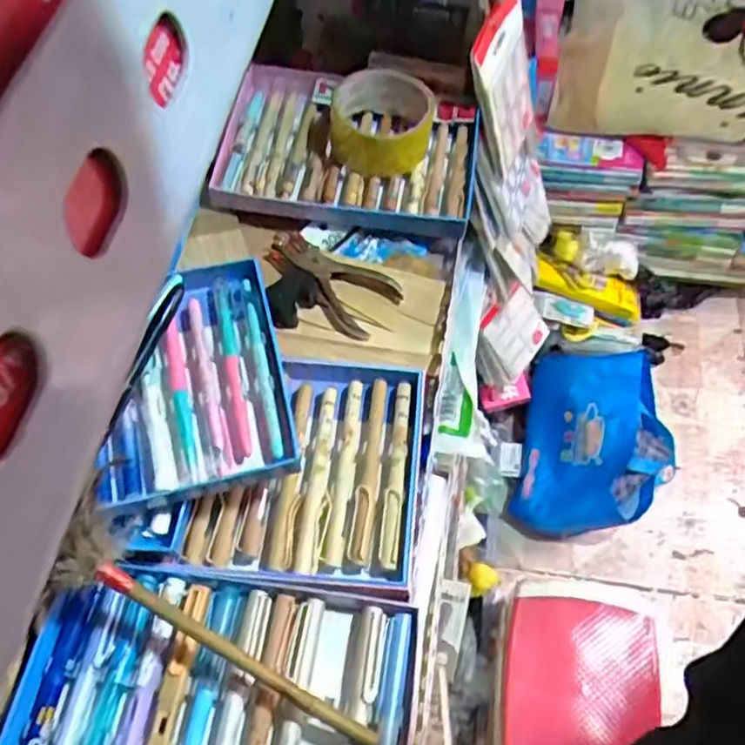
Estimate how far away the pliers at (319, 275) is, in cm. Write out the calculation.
Edge pixels: (271, 244), (400, 304)
Real span across the line of sight ≈ 12.4 cm
Apparent span = √((400 - 271)² + (304 - 244)²) = 142 px
Focal length ≈ 690 px
Distance from the camera = focal length · real span / apparent span = 690 · 12.4 / 142 = 60.3 cm
